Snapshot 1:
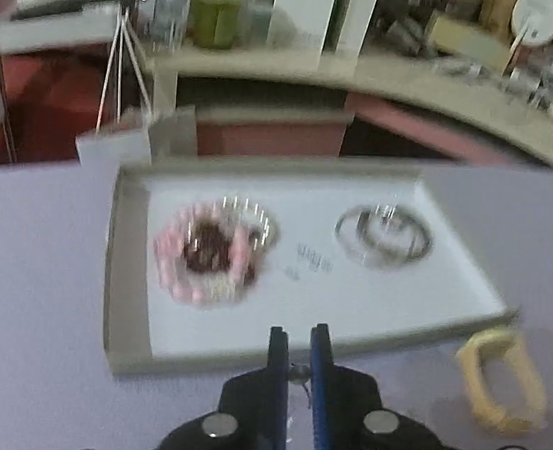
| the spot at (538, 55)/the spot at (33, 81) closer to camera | the spot at (33, 81) |
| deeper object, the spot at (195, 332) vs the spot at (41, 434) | the spot at (195, 332) |
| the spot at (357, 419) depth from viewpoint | 8.1 cm |
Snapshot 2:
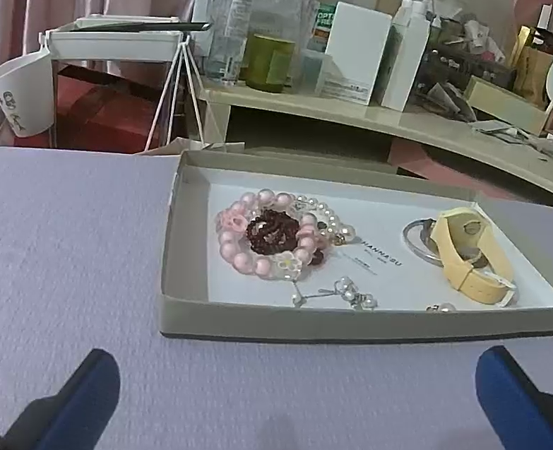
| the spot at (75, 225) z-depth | 27.8 cm |
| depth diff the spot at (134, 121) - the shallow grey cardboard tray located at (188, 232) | 38.6 cm |
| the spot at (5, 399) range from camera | 15.4 cm |
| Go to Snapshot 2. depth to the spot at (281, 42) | 67.9 cm |
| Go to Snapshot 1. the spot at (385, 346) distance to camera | 27.4 cm |
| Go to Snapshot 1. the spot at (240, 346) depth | 26.9 cm |
